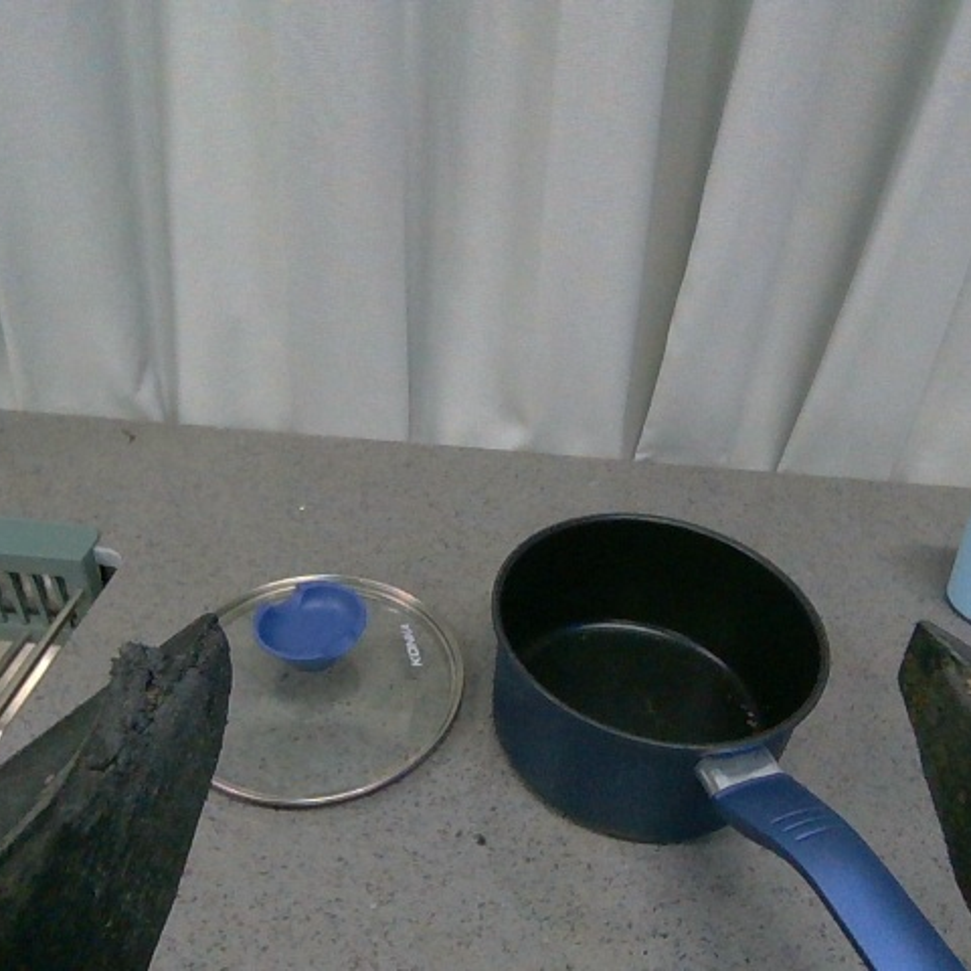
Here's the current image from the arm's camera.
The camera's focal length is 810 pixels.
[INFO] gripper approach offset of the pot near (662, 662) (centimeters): 30.3
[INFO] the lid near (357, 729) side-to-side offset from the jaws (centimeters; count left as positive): 8.1
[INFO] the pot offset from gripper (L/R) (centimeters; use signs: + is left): -10.1
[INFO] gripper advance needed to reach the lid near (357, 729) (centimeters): 24.5
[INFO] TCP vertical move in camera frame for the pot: down
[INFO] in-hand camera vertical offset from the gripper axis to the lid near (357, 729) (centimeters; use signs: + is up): -26.8
